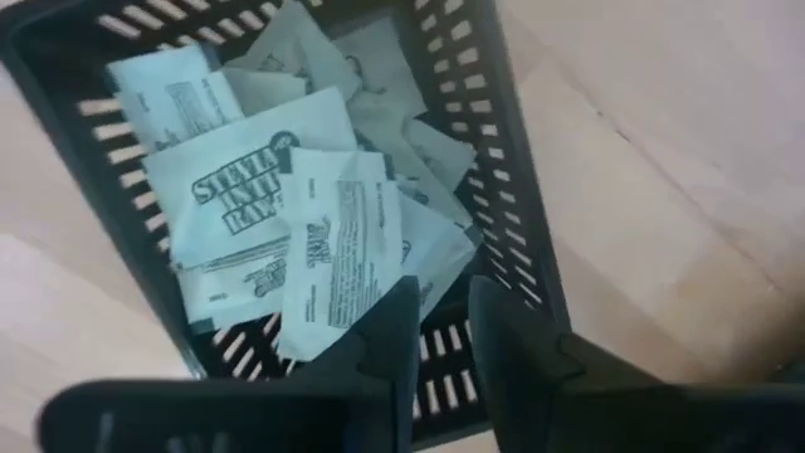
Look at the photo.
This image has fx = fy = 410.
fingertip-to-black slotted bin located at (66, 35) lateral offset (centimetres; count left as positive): 9
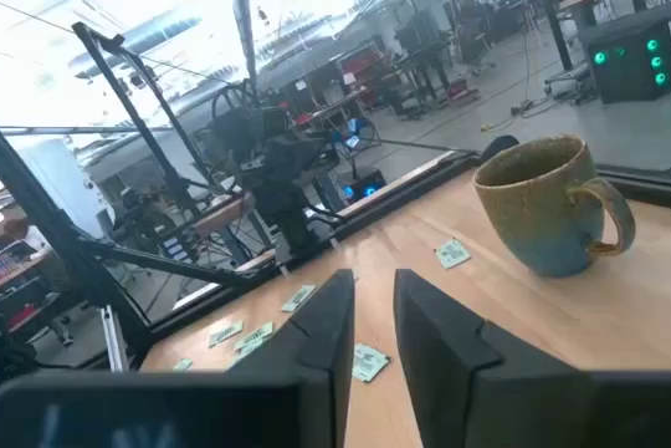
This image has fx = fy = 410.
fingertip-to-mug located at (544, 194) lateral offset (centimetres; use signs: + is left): -16
